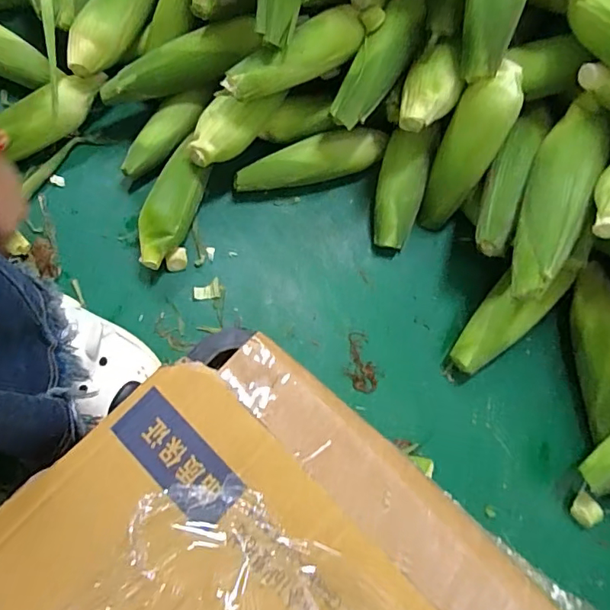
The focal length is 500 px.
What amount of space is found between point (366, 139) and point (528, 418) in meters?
0.403

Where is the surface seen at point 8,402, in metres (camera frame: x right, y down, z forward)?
(-0.163, 0.052, 0.260)

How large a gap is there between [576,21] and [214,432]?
0.573 m

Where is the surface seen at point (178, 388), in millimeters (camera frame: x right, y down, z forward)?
(-83, 51, 316)

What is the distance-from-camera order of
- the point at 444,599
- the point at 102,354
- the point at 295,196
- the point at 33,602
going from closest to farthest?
1. the point at 33,602
2. the point at 444,599
3. the point at 102,354
4. the point at 295,196

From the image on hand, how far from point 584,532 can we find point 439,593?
1.336ft

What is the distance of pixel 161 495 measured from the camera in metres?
0.297

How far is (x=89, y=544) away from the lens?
28.5cm

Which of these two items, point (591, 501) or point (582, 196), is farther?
point (591, 501)

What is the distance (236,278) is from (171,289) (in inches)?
3.39

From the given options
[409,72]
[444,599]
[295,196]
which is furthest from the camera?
[295,196]

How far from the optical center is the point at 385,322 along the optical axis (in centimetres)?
66.4

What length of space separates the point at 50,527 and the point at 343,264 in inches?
18.87

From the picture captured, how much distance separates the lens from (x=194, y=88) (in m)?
0.614

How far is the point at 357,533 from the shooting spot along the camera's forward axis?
0.314 m

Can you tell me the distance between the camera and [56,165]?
2.109ft

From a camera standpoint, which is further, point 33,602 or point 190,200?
point 190,200

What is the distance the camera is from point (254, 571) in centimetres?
29.9

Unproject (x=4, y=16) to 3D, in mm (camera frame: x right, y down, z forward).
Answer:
(-469, -452, 673)

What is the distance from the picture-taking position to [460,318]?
0.683m

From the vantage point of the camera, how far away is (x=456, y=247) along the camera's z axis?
0.709m

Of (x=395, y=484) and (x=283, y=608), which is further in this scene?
(x=395, y=484)

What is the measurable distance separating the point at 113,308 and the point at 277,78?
1.134 feet
